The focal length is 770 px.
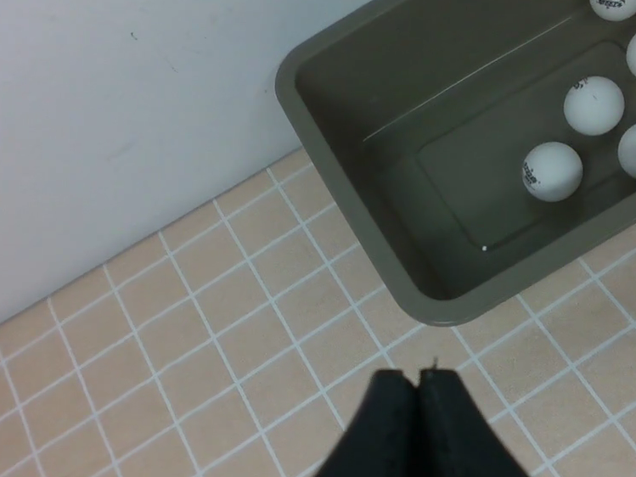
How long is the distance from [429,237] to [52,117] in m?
0.25

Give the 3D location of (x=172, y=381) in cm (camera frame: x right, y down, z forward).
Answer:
(-10.1, 10.0, 55.2)

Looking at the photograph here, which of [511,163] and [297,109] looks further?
[511,163]

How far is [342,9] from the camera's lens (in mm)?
517

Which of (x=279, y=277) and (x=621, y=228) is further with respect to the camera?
(x=279, y=277)

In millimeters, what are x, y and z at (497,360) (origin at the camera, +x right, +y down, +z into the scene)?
(116, 79, 487)

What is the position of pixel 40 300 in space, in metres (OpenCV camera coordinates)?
(-0.211, 0.047, 0.617)

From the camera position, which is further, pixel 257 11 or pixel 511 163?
pixel 511 163

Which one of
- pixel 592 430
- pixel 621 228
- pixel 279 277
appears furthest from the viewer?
pixel 279 277

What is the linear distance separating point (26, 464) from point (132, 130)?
244 mm

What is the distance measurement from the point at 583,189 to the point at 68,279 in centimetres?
39.2

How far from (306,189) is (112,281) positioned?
16.2cm

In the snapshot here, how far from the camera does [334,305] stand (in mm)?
538

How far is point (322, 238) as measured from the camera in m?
0.56

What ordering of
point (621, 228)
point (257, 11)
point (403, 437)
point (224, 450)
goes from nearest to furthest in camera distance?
point (403, 437) → point (621, 228) → point (257, 11) → point (224, 450)

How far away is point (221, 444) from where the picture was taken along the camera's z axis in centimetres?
52.1

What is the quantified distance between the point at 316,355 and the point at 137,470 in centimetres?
14.1

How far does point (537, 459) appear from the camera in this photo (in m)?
0.46

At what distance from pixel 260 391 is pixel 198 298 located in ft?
0.29

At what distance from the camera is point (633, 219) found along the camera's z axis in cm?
40.4

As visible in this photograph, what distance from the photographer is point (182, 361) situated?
0.56m

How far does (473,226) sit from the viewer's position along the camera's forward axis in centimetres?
52.7

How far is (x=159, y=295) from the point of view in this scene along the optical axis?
0.58 meters
